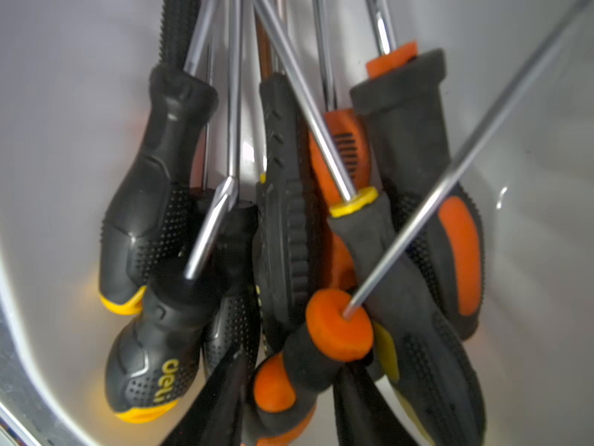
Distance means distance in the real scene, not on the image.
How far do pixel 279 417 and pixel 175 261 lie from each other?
58mm

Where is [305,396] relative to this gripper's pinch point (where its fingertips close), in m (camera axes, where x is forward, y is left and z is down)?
(-0.018, -0.006, 0.001)

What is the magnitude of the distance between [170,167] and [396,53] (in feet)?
0.25

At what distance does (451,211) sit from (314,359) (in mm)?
56

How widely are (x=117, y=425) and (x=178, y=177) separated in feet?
0.29

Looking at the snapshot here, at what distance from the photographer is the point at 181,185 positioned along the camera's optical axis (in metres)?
0.09

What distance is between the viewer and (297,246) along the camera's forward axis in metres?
0.08

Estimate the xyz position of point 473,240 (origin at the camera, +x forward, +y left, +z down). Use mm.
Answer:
(77, -52, 5)

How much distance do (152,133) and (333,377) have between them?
0.09 m

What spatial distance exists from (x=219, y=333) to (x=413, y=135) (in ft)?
0.29

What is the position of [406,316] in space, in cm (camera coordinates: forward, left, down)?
(7.3, -3.1, 2.5)

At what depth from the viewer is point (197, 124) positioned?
3.18 inches

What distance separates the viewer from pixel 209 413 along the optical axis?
0.07 meters

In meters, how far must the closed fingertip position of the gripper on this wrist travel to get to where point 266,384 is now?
0.02

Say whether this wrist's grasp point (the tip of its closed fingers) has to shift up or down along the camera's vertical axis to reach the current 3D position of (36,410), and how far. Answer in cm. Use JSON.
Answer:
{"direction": "down", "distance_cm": 7.6}

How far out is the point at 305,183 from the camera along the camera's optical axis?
0.08 meters

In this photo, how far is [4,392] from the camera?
0.571ft

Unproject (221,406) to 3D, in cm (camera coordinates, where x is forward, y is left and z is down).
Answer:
(7.0, 2.1, 4.7)

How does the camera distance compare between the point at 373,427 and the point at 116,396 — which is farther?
the point at 116,396

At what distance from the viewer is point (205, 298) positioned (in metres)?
0.08

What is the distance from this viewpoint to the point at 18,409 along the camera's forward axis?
6.86 inches

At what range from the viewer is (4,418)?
178mm

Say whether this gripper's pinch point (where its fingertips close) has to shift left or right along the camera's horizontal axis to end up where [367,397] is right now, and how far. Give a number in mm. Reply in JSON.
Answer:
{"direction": "right", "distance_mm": 23}
